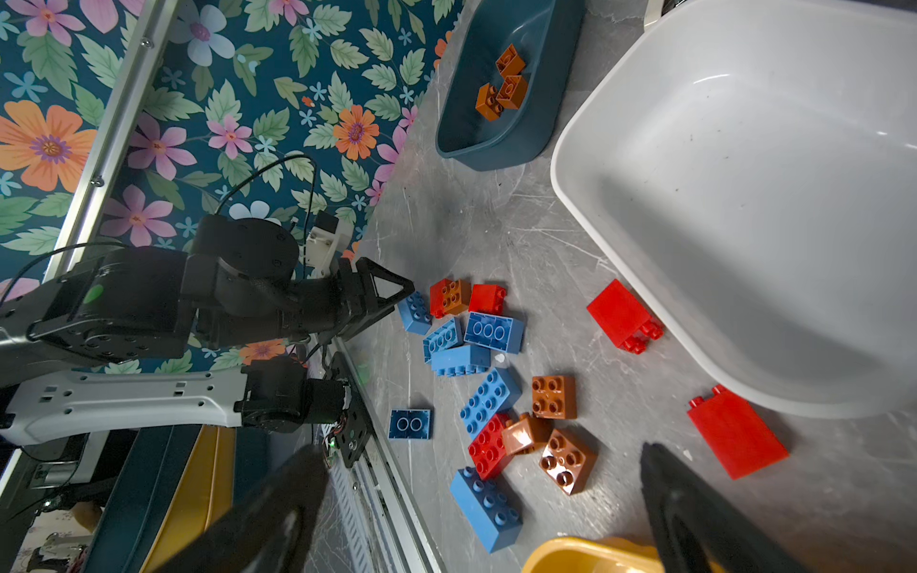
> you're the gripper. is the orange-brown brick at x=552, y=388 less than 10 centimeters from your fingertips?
No.
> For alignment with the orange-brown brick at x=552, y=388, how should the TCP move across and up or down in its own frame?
Right by 6.3 centimeters, down by 11.1 centimeters.
